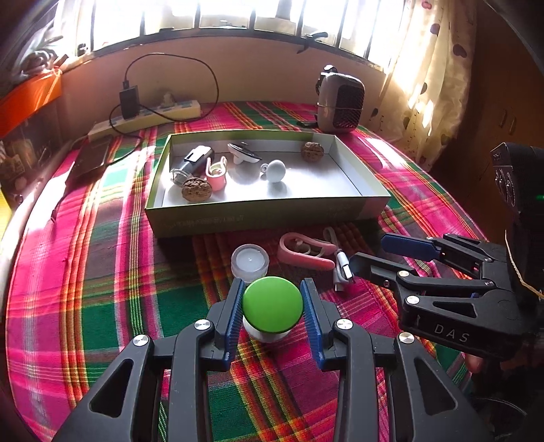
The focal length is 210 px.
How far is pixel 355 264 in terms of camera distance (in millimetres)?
148

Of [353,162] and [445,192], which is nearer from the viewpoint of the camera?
[353,162]

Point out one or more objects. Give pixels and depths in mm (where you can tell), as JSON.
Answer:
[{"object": "green-topped white knob", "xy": [272, 304], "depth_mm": 101}, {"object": "pink curved clip", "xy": [304, 252], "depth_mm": 171}, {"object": "charger", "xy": [130, 102], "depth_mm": 296}, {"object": "dark phone", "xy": [90, 158]}, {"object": "grey mesh speaker", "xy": [340, 102]}, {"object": "white ball", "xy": [276, 171], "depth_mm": 228}]

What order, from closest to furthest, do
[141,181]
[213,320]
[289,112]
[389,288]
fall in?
[213,320] → [389,288] → [141,181] → [289,112]

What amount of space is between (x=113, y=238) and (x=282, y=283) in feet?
0.551

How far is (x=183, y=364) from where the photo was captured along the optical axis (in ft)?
0.179

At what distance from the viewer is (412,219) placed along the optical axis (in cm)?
24.2

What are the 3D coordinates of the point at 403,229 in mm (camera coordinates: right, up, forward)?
(165, 2, 225)

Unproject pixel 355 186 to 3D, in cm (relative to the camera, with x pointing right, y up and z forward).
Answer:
(11.3, 6.0, 26.2)

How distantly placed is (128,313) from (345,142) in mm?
435

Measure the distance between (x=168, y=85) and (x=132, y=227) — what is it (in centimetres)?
43.6

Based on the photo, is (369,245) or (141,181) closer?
(369,245)

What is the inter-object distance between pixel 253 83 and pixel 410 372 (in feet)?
2.060

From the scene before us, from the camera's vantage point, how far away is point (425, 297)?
84 mm

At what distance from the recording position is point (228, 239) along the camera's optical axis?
0.180 m

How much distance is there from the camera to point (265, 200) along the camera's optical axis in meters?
0.165

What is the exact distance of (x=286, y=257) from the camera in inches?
6.30

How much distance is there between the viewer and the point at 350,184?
265mm
